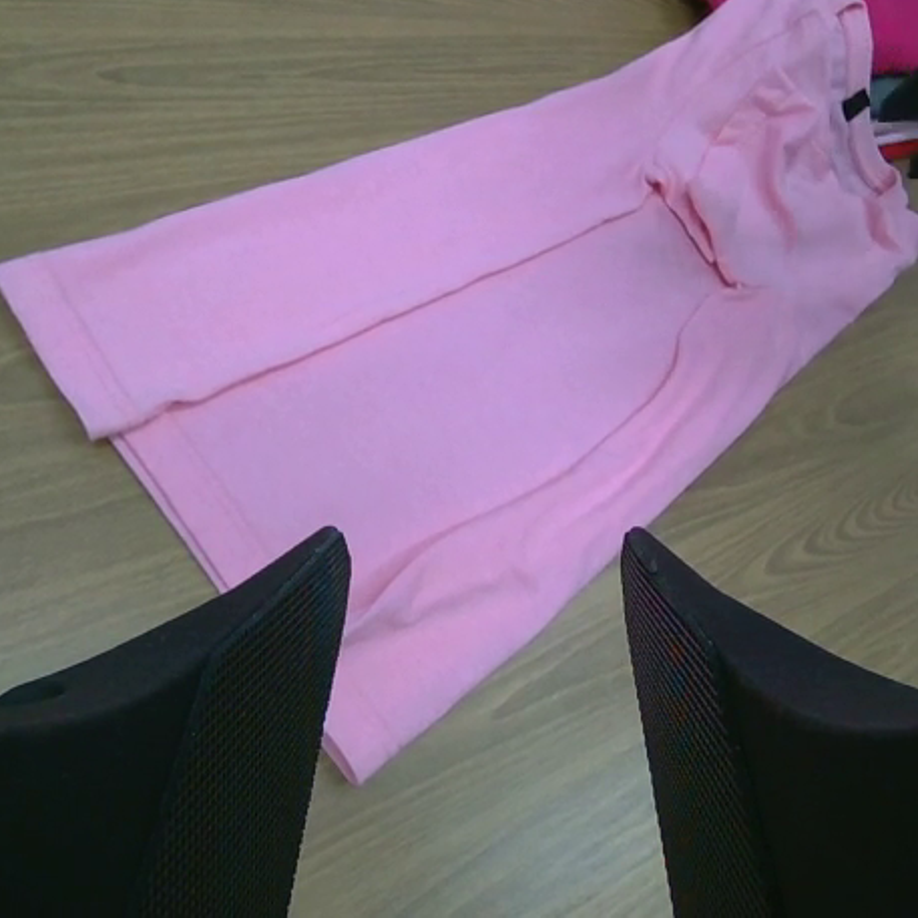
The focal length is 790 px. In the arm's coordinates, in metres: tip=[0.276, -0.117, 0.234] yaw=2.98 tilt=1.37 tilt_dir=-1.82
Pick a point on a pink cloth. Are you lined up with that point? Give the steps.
Pink cloth: at (471, 344)
Going straight down, the gripper lands at: (305, 713)
Error right in the image ≈ 0.067 m
Error up in the image ≈ 0.198 m
Image right, in the arm's axes = (cos(yaw), sin(yaw)) = (cos(2.98), sin(2.98)) = (-0.987, 0.161)
Image up, in the arm's axes = (-sin(yaw), cos(yaw)) = (-0.161, -0.987)
Move = error right * image right + error up * image up = 0.067 * (-0.987, 0.161) + 0.198 * (-0.161, -0.987) = (-0.098, -0.185) m
Goal = tip + move = (0.276, -0.117) + (-0.098, -0.185) = (0.178, -0.302) m
Distance to move = sqrt((-0.098)^2 + (-0.185)^2) = 0.209 m
Lined up (within 0.02 m)? 0.209 >= 0.02, so no
